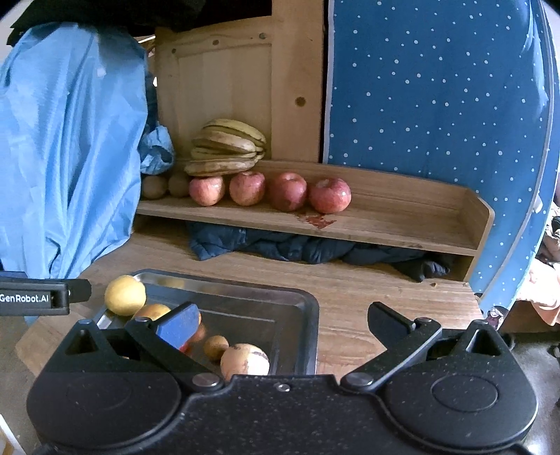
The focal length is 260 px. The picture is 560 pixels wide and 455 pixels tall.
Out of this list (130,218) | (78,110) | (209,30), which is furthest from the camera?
(130,218)

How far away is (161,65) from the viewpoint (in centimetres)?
41.1

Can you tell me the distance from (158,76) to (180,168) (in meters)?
0.219

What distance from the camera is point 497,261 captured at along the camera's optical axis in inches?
15.97

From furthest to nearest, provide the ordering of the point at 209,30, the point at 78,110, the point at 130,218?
the point at 130,218
the point at 209,30
the point at 78,110

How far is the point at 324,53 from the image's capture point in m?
0.355

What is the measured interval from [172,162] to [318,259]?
13.07 inches

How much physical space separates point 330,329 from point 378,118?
338 mm

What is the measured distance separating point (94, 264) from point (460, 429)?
548 mm

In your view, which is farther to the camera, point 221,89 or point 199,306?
point 221,89

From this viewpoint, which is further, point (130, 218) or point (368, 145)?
point (130, 218)

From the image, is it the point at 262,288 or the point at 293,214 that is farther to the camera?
the point at 293,214

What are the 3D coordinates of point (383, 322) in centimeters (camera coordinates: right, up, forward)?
(4.4, -3.6, 10.7)

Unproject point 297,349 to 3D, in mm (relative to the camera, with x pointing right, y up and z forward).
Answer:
(16, -128, 291)

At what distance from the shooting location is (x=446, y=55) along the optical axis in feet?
0.913

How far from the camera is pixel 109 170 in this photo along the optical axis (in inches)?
15.65

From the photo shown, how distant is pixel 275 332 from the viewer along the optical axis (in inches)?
12.28

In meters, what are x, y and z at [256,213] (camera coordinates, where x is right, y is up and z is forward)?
(-0.046, 0.046, 0.434)

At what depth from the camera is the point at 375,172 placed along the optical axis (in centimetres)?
42.4

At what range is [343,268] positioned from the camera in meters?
0.415

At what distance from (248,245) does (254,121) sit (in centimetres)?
22.7

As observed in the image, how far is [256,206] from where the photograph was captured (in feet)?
1.479

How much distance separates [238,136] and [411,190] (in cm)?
31.5
